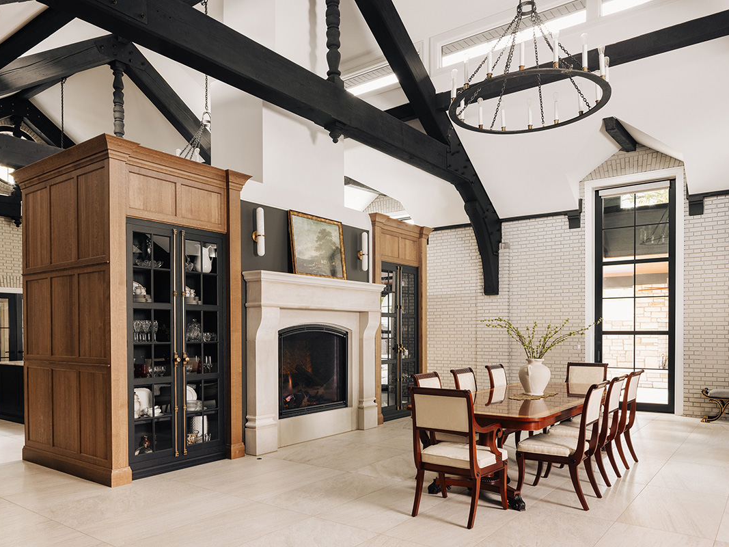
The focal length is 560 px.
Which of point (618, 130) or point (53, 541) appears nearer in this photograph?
point (53, 541)

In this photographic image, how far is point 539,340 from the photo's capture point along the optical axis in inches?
369

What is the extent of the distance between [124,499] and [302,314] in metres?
2.66

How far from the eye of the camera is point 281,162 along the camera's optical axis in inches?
253

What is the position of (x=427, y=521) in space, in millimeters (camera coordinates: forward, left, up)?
(3807, -421, -1666)

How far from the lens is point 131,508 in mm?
3981

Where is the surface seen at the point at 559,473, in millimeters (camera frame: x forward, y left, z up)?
(5001, -1712, -1754)

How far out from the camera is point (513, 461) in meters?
5.49

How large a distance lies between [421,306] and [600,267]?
313cm

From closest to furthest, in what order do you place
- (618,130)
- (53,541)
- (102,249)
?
(53,541) < (102,249) < (618,130)

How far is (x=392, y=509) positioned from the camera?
4046 mm

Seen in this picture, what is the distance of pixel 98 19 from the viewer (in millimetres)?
3693

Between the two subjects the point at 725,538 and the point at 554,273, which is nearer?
the point at 725,538

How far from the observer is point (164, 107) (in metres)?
9.04

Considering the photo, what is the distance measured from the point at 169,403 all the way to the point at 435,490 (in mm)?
2478

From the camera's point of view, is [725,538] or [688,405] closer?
[725,538]

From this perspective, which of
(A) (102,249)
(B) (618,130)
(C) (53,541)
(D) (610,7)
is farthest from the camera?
(B) (618,130)

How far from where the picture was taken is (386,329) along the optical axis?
7.81 m

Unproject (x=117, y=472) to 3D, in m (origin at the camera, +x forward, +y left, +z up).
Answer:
(4.51, 2.00, -1.61)

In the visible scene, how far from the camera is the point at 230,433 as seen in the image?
18.1 ft

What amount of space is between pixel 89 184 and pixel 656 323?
26.4 ft

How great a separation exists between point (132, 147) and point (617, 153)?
24.1ft

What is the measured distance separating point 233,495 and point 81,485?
133cm
